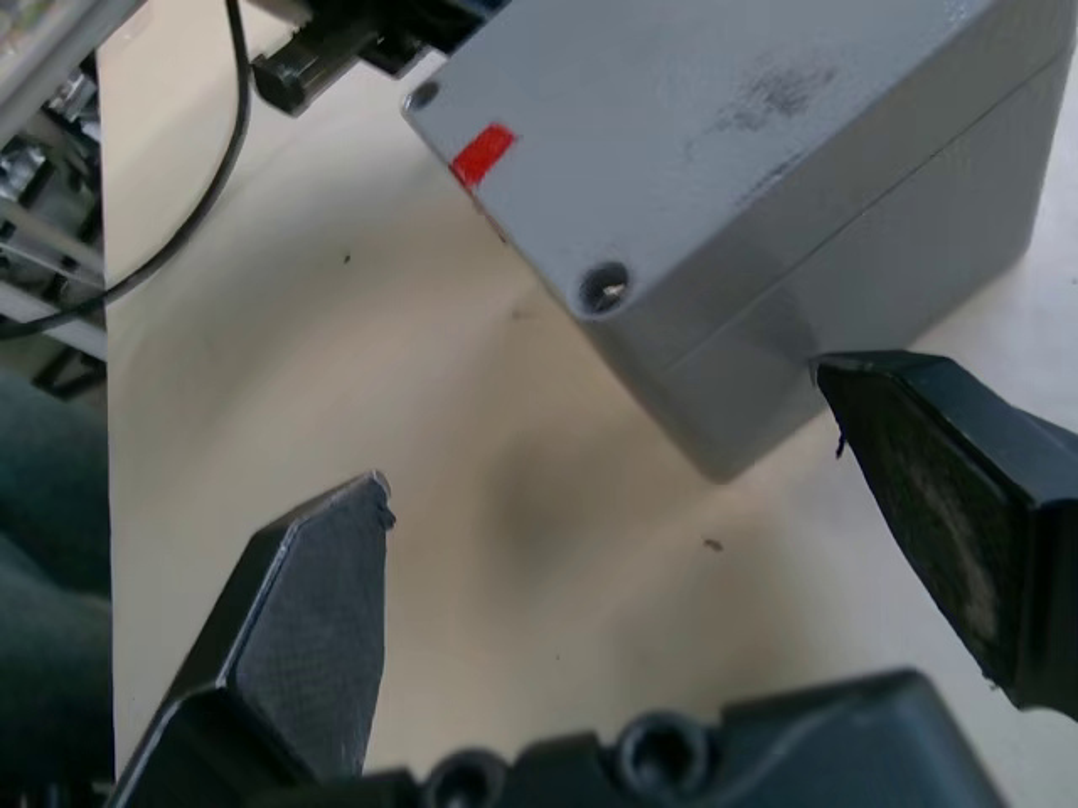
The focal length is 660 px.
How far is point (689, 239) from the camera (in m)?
0.08
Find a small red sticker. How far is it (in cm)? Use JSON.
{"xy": [482, 154], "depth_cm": 11.0}
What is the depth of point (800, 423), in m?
0.13
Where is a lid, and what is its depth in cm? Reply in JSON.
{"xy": [674, 118], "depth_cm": 9.3}
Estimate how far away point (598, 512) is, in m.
0.14
